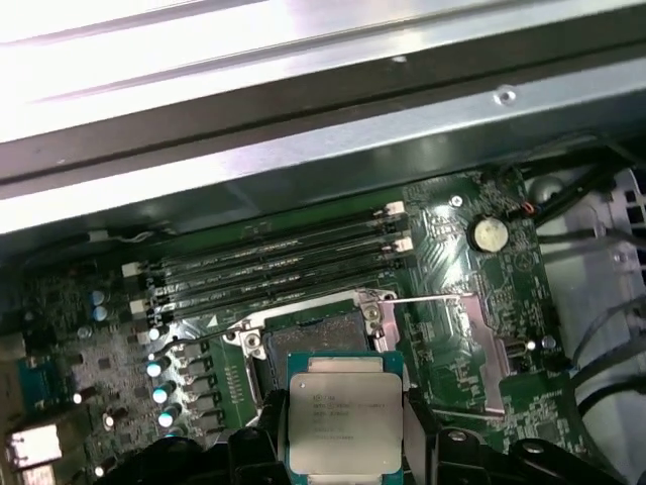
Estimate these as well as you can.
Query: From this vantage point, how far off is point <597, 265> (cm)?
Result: 25.6
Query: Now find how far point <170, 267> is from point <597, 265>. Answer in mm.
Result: 267
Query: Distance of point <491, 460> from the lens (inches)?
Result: 4.2
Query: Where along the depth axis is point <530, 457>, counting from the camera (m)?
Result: 0.101
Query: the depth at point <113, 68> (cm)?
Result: 25.1
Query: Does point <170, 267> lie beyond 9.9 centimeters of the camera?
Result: Yes.
